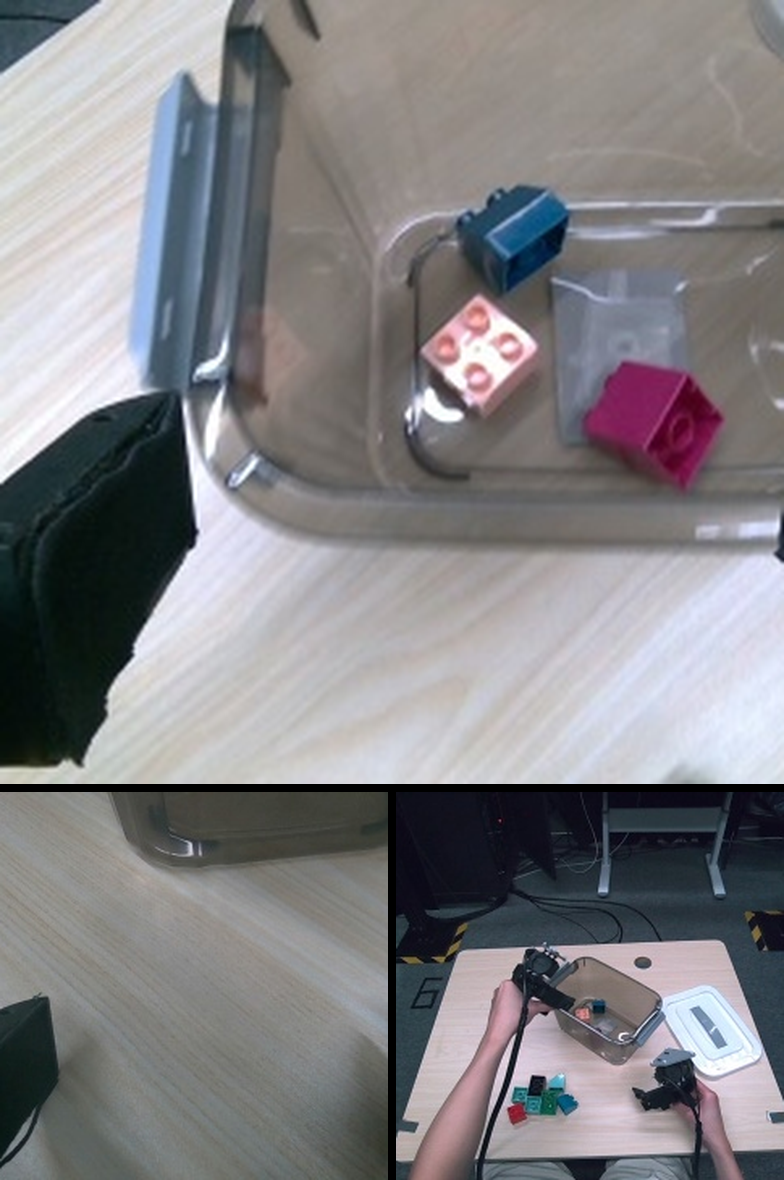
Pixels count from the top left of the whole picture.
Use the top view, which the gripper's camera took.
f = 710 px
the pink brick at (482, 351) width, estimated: 3.4cm.
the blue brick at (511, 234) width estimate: 4.1cm.
